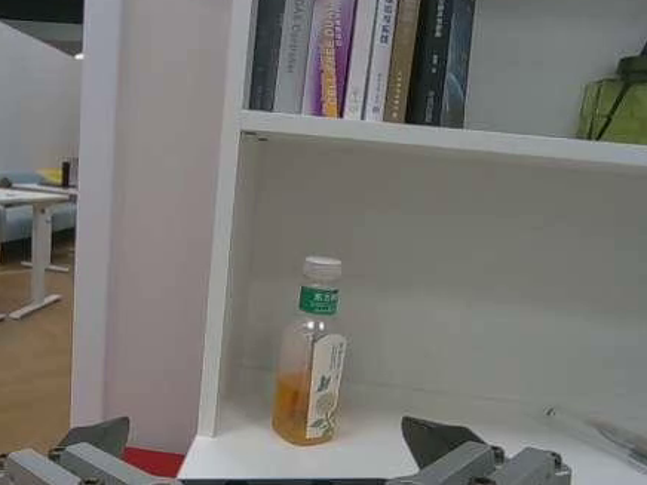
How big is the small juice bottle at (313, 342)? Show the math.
True size ≈ 20.3 cm
Endpoints: (300, 443), (325, 258)
Size in pixels = √((325 - 300)² + (443 - 258)²) = 187 px
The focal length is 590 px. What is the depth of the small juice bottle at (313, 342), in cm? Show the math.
Distance from the camera = focal length × true size / size in pixels = 590 × 20.3 / 187 = 64.0 cm
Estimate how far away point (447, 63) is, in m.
0.586
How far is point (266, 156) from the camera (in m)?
0.804
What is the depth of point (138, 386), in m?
0.918
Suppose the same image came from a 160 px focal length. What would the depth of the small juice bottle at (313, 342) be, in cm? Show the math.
Distance from the camera = focal length × true size / size in pixels = 160 × 20.3 / 187 = 17.4 cm
